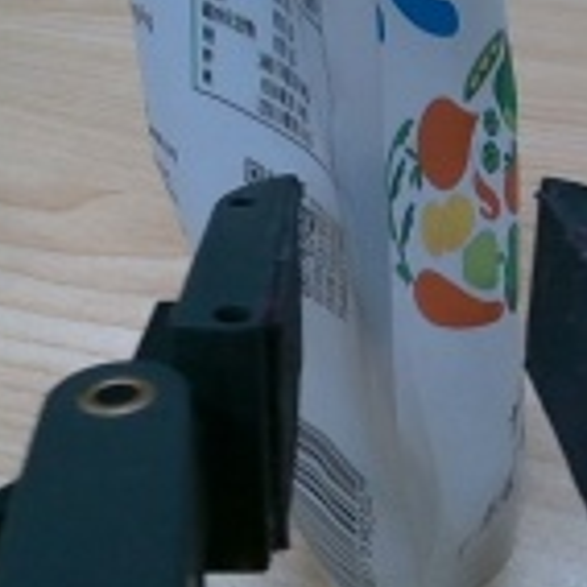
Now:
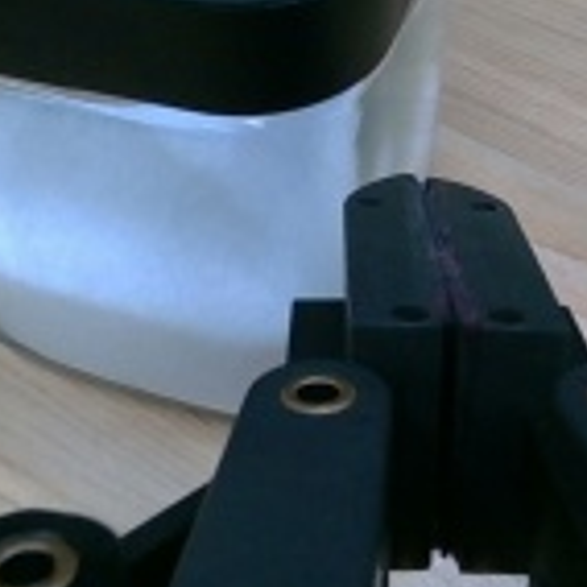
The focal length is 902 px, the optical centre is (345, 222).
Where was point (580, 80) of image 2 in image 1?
[10, 89]
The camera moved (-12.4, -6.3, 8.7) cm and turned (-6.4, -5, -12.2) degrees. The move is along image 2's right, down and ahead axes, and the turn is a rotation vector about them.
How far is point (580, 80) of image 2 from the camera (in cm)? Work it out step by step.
Same point in image 1: (10, 89)
Lens distortion: small
With the camera's turn undone = (10, 89) rotated by (6.4, 5, 12.2) degrees = (135, -71)
Disparity in x = 135 − 580 = -445 px
Pixels from centre = 135 − 345 = -210 px
Depth = (focal length × move right − pixels from centre × move ahead) / disparity = (902 × (-12.4) − (-210) × 8.7) / (-445) = (-11184.8 − (-1827)) / (-445) = -9357.8 / (-445) = 21.0 cm
